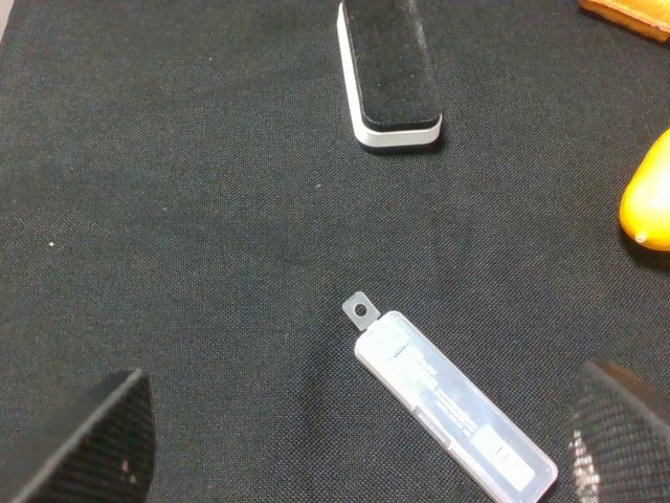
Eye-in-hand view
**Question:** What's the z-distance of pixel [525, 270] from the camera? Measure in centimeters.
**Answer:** 40.5 cm.

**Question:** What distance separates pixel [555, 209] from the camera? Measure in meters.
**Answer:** 0.428 m.

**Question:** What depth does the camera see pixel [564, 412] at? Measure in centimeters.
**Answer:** 36.5 cm.

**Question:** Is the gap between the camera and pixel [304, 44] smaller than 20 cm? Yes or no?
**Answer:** No.

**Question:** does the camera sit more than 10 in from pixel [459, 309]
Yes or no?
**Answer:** Yes.

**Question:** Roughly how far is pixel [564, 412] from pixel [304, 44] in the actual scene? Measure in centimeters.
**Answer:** 31.5 cm.

